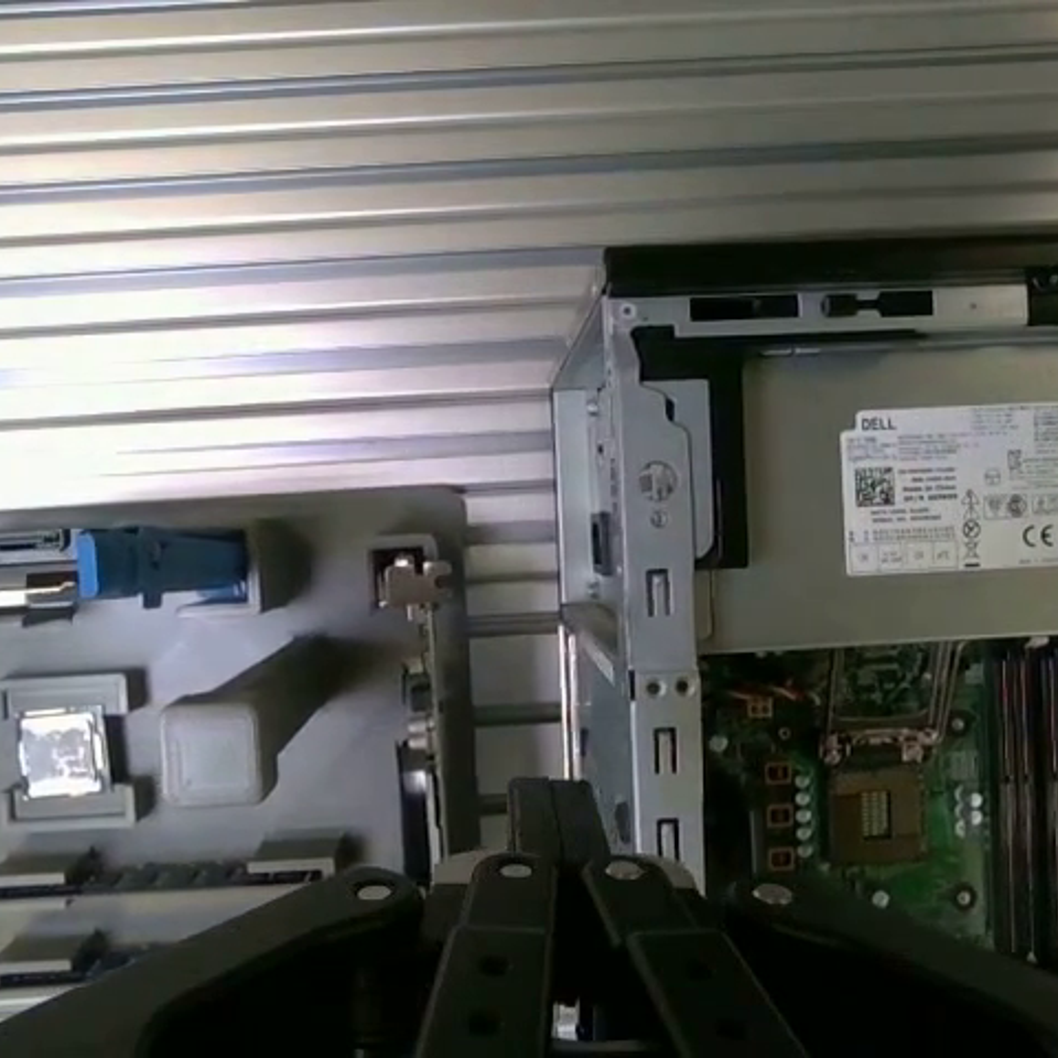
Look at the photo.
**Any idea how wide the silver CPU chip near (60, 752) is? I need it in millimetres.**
37

